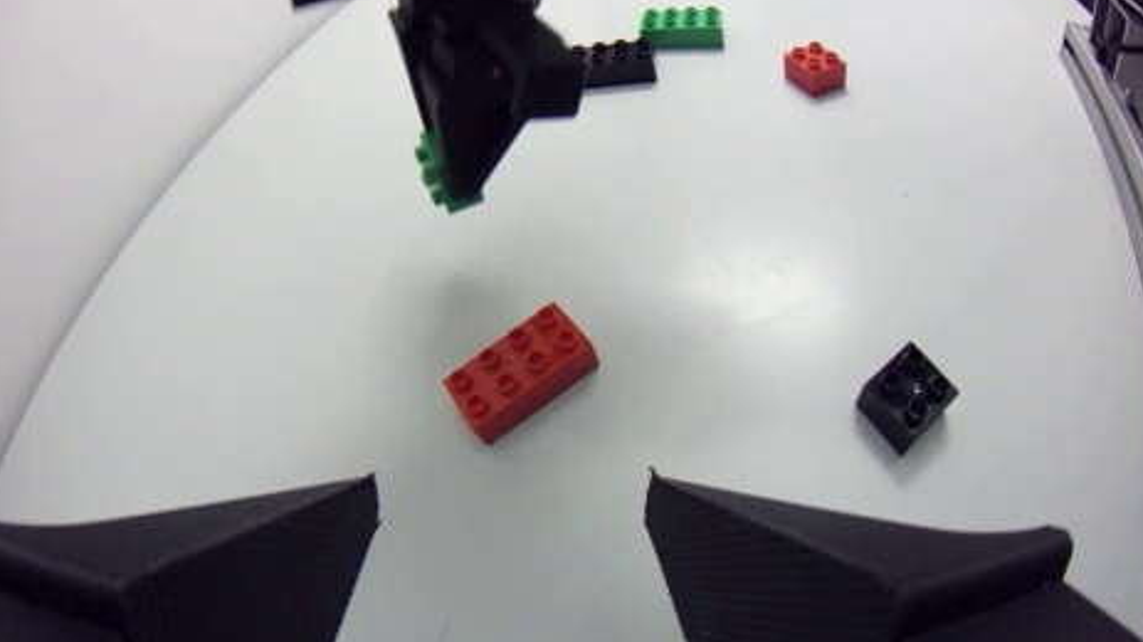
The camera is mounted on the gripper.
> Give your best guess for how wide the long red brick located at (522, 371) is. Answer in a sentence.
The real-world width of the long red brick located at (522, 371) is close to 1.4 inches.
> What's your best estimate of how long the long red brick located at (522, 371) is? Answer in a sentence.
The actual length of the long red brick located at (522, 371) is close to 2.4 inches.
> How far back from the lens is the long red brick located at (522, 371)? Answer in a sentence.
The long red brick located at (522, 371) is at a depth of 9.6 inches.
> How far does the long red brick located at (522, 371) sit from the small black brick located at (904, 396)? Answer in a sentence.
Taking depth into account, the small black brick located at (904, 396) and the long red brick located at (522, 371) are 6.4 inches apart.
